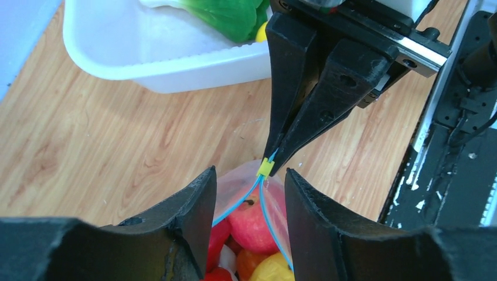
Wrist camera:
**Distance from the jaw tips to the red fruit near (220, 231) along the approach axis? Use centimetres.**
1.7 cm

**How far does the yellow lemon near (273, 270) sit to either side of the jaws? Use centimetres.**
Right by 2.0 cm

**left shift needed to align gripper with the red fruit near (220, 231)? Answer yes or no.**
Yes

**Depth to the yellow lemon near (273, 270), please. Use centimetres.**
23.4 cm

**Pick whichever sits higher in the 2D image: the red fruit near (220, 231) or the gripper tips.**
The gripper tips

